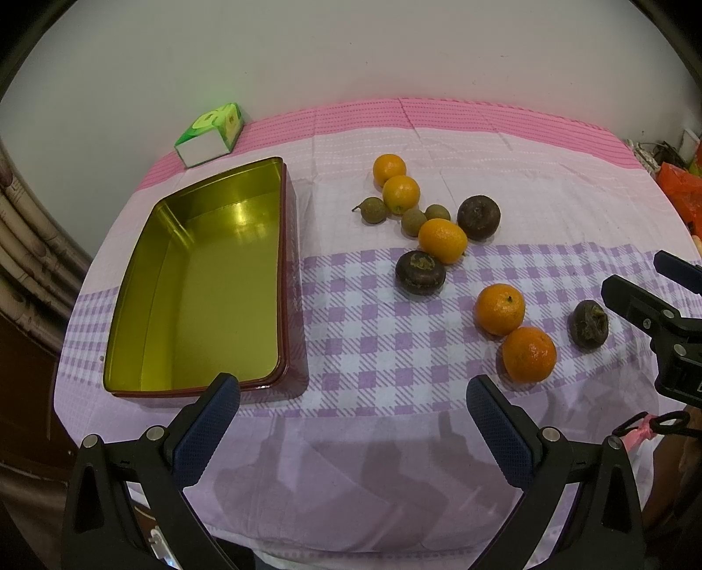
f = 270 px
- Tell me the distance between the point at (574, 221) and the point at (320, 376). (in inches) Answer in JSON.
- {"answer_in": 12.7}
- Tell me the distance between the point at (424, 487) and the point at (346, 168). (in inches) Answer in JSON.
- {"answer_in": 13.0}
- Tell me the distance between the point at (467, 112) and the point at (165, 290). (in inches) Answer in JSON.
- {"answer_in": 21.5}
- For the point at (574, 221) and the point at (467, 112), whose distance to the camera is larger? Answer in JSON.
- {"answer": "point at (467, 112)"}
- Between the point at (424, 487) and the point at (320, 376), what's closest to the camera? Answer in JSON.
- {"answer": "point at (424, 487)"}
- Work out how far the point at (205, 261) is from the camera's viewpoint. (in inches) Answer in JSON.
- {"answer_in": 10.0}
- What depth does the camera see the point at (346, 168) at? (in inches) Answer in JSON.
- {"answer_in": 11.9}
